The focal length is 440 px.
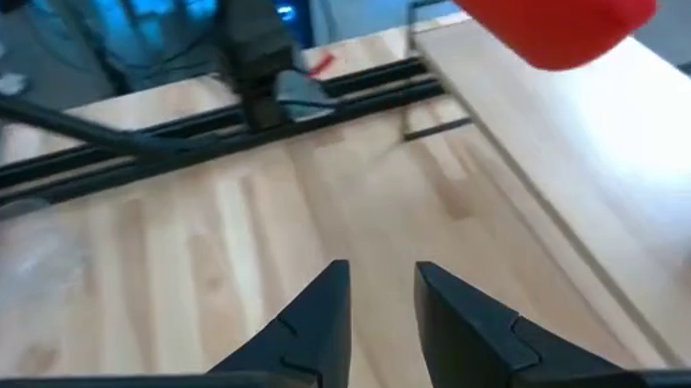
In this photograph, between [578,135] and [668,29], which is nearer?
[578,135]

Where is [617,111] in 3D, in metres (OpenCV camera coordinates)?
(0.228, -0.069, 0.366)

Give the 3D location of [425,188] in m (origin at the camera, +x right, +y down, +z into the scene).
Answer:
(0.093, -0.006, 0.515)

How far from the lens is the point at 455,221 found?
484 millimetres

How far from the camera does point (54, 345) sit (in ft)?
1.38

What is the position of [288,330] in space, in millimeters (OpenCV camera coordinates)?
(-9, 22, 69)

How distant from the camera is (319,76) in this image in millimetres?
653

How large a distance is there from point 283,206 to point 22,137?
0.39 m

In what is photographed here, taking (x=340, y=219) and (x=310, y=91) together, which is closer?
(x=340, y=219)

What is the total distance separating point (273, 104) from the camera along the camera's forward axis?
1.806 feet

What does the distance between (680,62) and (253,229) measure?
7.458 feet

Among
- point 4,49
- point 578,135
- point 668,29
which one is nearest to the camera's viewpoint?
point 578,135

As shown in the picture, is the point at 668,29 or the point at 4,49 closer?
the point at 4,49

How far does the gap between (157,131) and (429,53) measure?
0.36 m

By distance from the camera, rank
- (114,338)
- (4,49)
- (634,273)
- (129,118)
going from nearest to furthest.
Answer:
(634,273), (114,338), (129,118), (4,49)

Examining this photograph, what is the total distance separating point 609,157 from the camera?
333 millimetres

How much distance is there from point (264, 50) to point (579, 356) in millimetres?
463

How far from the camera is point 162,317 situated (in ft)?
1.42

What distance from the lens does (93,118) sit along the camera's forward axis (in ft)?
2.08

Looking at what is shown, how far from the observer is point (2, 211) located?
0.53m

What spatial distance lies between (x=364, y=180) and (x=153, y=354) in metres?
0.29

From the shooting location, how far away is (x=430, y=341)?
0.305 ft

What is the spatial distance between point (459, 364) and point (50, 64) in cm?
215.7
